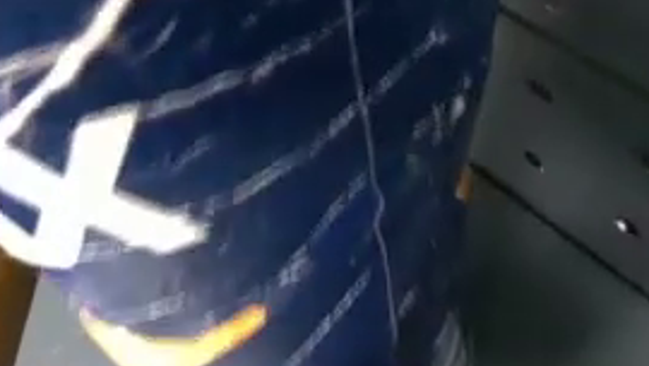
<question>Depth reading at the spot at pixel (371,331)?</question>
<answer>In camera coordinates, the spot at pixel (371,331) has a depth of 96 mm.</answer>
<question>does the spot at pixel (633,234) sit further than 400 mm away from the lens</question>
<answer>Nope</answer>
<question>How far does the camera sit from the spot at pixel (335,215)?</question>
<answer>The picture puts the spot at pixel (335,215) at a depth of 76 mm.</answer>
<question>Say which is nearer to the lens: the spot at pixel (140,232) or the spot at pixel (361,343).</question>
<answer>Of the spot at pixel (140,232) and the spot at pixel (361,343), the lower depth value goes to the spot at pixel (140,232).</answer>
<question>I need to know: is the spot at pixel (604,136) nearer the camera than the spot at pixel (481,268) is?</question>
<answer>Yep</answer>
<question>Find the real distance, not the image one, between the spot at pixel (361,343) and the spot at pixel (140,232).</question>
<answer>As the crow flies, the spot at pixel (361,343) to the spot at pixel (140,232) is 40 mm.</answer>
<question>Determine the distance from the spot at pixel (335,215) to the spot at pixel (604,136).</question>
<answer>The spot at pixel (335,215) and the spot at pixel (604,136) sit about 87 mm from each other.</answer>
